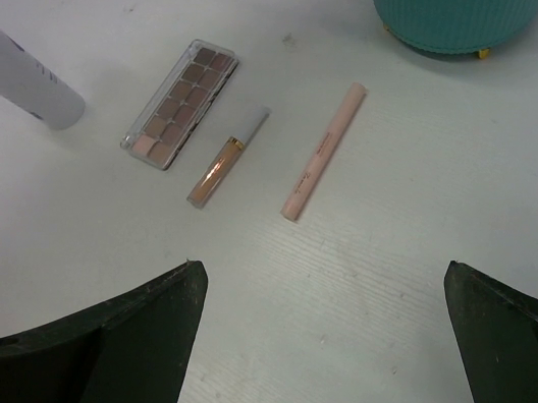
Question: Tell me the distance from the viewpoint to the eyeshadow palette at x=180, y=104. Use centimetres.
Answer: About 37.2 centimetres.

